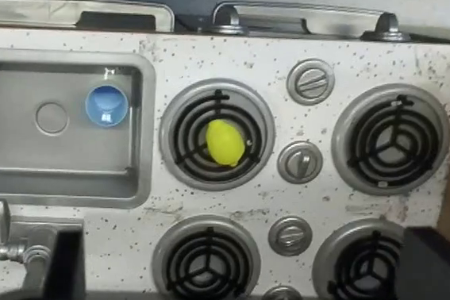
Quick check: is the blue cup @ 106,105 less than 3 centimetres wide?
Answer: no
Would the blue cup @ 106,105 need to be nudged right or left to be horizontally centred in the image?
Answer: right
